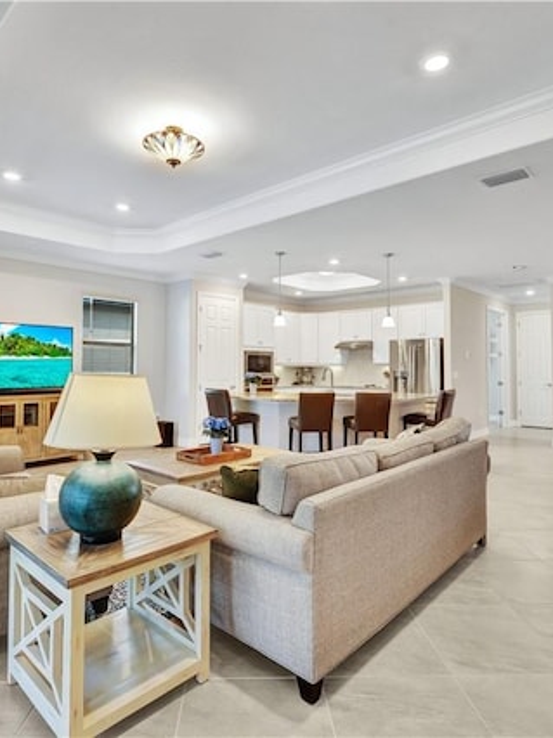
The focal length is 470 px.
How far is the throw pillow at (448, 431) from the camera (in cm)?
295.9
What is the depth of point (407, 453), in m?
2.508
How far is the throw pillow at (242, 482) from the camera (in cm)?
212.9
